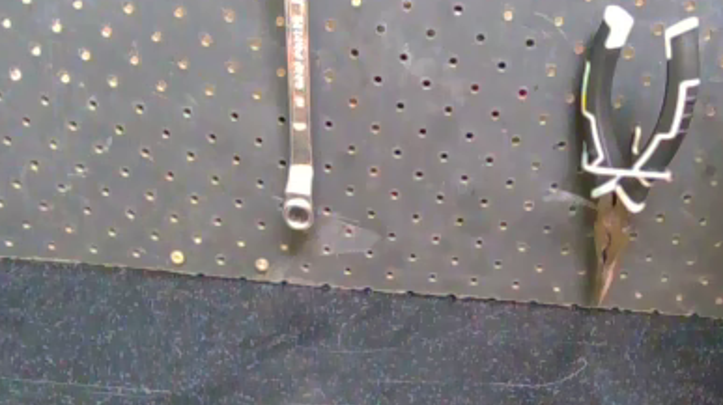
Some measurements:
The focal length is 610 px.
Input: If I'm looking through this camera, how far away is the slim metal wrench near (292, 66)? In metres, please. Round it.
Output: About 0.32 m from the camera.
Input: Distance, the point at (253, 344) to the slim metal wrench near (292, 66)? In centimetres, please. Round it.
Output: Straight line: 15 cm.
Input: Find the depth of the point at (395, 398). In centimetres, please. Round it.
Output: Close to 30 cm.
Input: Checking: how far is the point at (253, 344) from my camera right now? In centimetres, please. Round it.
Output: Its depth is about 33 cm.
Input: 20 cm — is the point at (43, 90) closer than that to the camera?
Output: no
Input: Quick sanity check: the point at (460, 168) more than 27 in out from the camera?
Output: no
